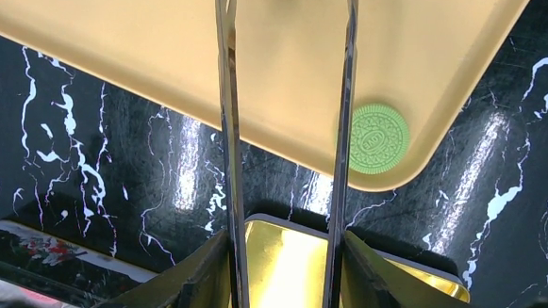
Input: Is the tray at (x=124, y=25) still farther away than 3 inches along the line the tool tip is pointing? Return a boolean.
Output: true
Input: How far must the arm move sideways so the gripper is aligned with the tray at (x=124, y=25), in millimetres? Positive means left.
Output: +97
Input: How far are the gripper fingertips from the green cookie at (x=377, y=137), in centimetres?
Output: 10.8
